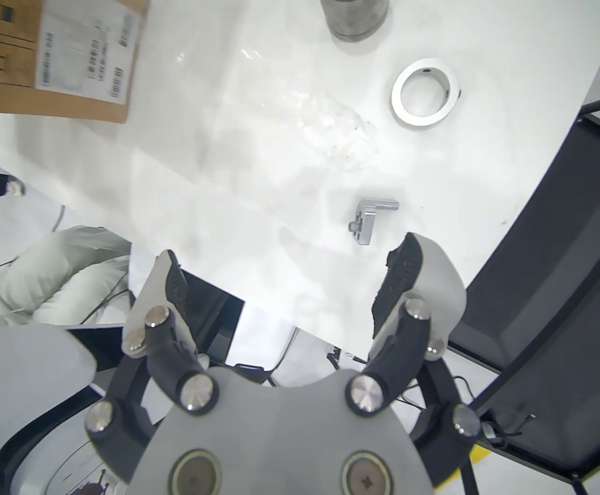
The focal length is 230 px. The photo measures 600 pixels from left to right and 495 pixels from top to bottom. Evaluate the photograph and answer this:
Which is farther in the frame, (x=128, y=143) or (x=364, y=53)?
(x=128, y=143)

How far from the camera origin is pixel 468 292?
0.70m

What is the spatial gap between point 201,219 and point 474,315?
891mm

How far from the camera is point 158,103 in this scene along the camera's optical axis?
0.26 meters

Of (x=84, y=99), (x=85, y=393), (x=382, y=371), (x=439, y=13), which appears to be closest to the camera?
(x=382, y=371)

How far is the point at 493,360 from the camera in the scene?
0.72 metres

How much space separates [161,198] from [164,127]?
0.09m

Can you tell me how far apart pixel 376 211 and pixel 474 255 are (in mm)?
101

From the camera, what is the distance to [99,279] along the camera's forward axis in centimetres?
70.2

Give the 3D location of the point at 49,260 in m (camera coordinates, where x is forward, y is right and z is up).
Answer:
(0.658, -0.771, -0.069)

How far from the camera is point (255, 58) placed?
0.684 ft

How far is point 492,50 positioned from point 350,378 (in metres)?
0.25

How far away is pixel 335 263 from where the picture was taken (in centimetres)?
24.8

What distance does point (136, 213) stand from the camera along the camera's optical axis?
1.052ft

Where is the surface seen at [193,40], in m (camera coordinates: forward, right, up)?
(0.220, -0.103, 0.208)

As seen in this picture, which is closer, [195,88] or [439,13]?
[439,13]

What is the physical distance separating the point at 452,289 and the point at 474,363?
1033 millimetres

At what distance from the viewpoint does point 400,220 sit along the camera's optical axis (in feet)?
0.70

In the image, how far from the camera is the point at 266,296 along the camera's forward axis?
0.29 m

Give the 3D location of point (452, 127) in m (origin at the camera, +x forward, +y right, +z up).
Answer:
(0.177, 0.135, 0.093)

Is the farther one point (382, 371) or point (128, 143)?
point (128, 143)

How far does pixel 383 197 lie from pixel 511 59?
0.14 metres

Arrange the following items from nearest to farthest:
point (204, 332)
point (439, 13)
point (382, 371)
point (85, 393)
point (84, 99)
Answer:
point (382, 371) → point (439, 13) → point (84, 99) → point (85, 393) → point (204, 332)
